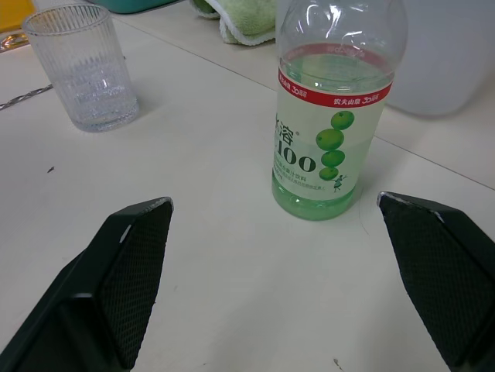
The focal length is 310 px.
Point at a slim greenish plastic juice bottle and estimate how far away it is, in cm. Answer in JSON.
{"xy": [341, 46], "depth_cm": 13.7}
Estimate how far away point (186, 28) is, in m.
0.465
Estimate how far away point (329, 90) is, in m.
0.148
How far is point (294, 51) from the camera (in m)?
0.153
